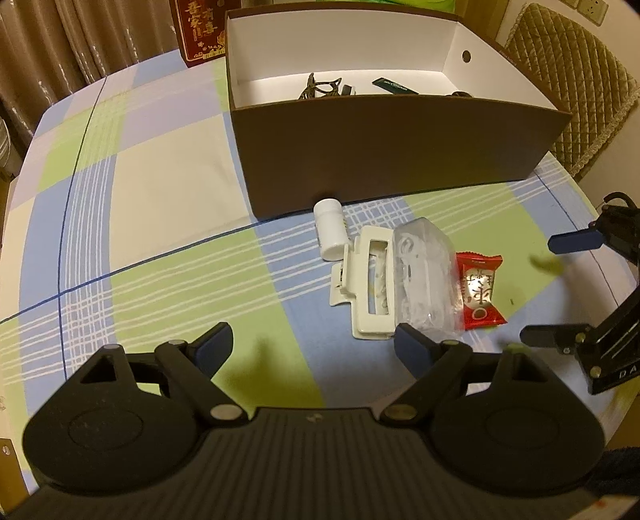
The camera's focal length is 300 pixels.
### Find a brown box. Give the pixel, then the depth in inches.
(392, 144), 9.1 inches

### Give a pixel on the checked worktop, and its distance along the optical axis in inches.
(160, 192), 11.9 inches

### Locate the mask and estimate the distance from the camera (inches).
The camera can't see the mask from here.

